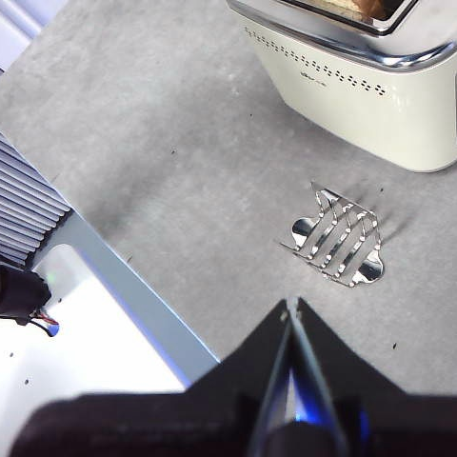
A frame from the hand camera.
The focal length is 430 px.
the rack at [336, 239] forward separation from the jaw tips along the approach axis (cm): 32.5
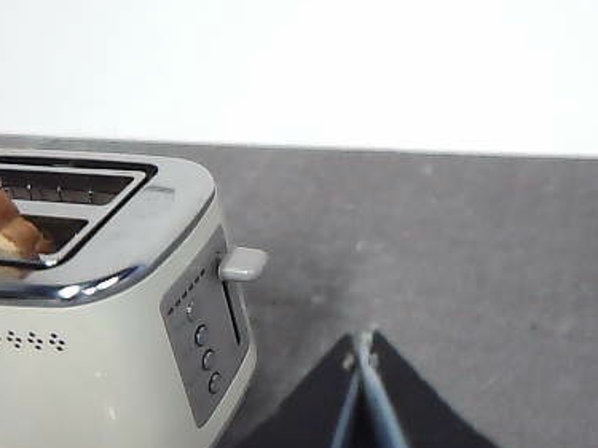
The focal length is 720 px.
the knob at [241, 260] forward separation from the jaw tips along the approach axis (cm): 31.4
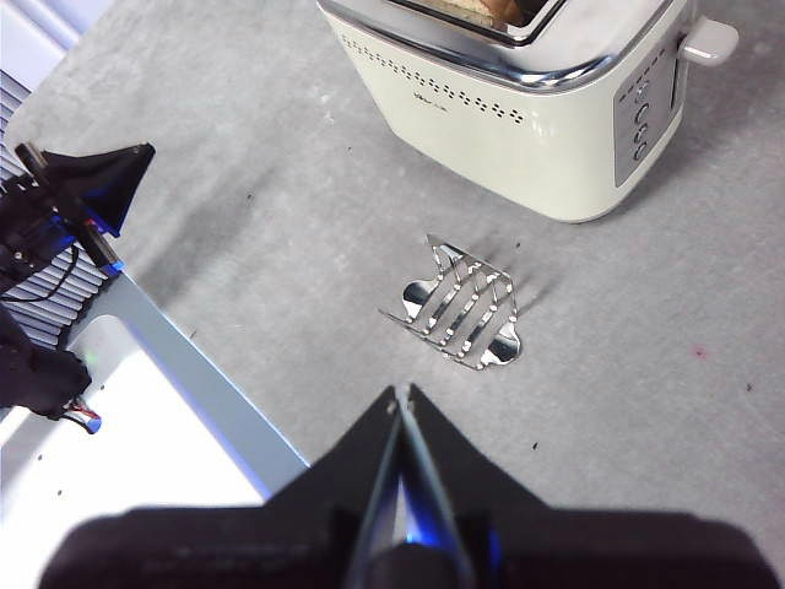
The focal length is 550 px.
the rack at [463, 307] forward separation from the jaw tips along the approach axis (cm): 32.4
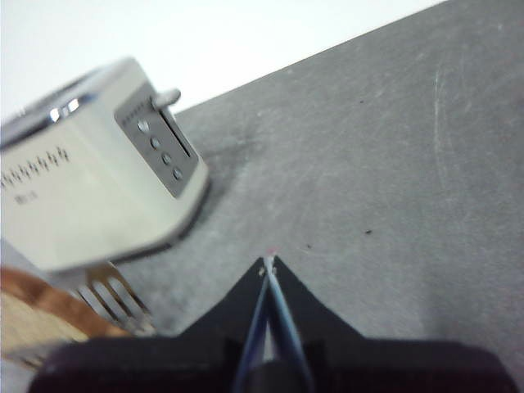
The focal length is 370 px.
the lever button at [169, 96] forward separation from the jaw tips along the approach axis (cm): 30.0
